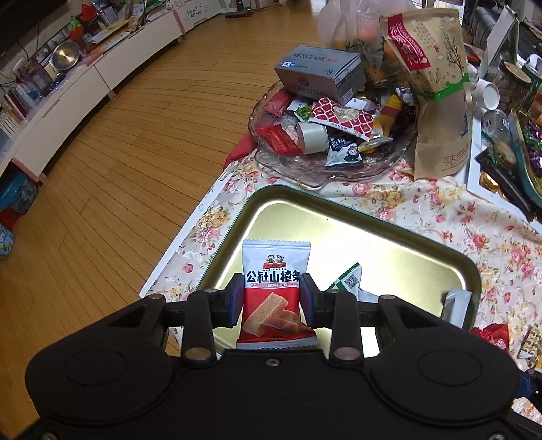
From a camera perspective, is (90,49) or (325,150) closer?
(325,150)

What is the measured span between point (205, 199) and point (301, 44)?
121.2cm

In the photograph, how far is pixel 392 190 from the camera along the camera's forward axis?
292 mm

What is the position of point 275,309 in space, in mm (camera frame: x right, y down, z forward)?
(1, 50, 135)

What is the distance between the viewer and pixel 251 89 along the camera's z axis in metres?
0.960

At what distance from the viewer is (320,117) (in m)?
0.318

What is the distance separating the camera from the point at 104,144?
1.025m

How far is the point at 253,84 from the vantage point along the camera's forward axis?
973mm

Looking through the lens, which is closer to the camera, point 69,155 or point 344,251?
point 344,251

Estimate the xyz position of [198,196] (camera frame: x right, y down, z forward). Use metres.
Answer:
(-0.229, -0.075, 0.748)

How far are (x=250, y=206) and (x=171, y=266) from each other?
0.429 feet

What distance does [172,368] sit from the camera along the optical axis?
0.169 feet

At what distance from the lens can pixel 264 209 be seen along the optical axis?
0.327 m

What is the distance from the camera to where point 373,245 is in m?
0.283

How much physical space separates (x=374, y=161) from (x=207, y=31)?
1.928 meters

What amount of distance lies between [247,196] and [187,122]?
77.4cm

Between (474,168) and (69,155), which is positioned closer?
(474,168)
